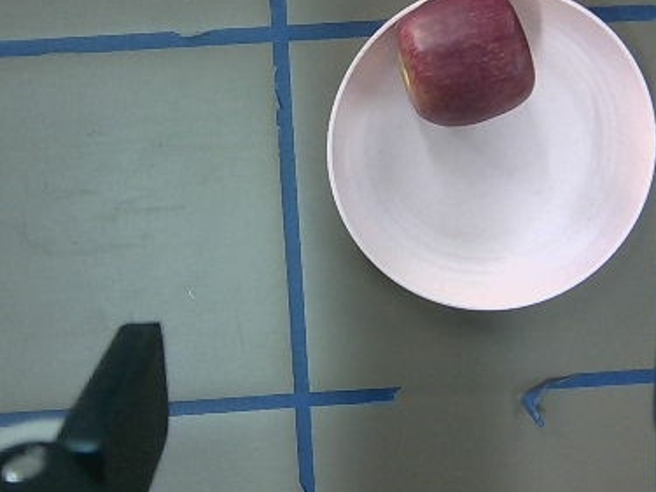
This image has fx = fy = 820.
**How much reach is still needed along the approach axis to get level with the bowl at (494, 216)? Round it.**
35 cm more.

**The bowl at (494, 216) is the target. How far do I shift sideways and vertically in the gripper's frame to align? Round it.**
Go 7 cm right and 8 cm down.

